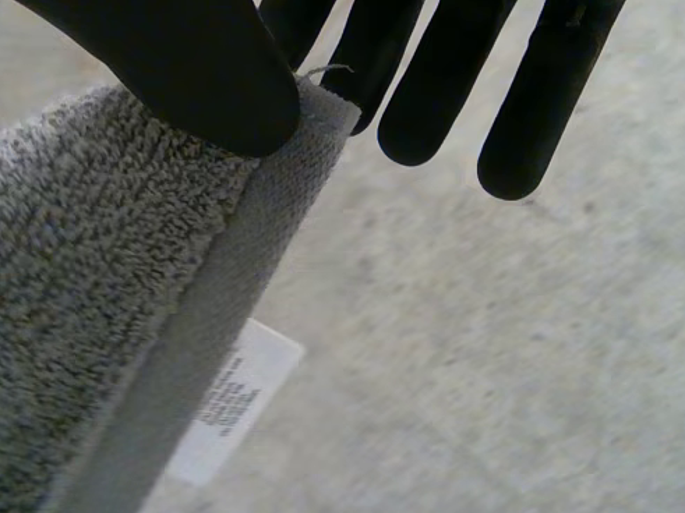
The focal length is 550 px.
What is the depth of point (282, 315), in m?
0.630
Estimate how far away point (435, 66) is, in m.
0.150
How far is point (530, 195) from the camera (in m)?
0.608
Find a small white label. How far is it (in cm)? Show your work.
Position in the image: (232, 400)
Endpoints: (193, 484), (278, 333)
Span in the image = sqrt((278 - 193)**2 + (484 - 333)**2) = 173 px
Physical span ~ 19.3 cm
Depth = focal length * physical span / span in the image = 550 * 19.3 / 173 = 61.4 cm
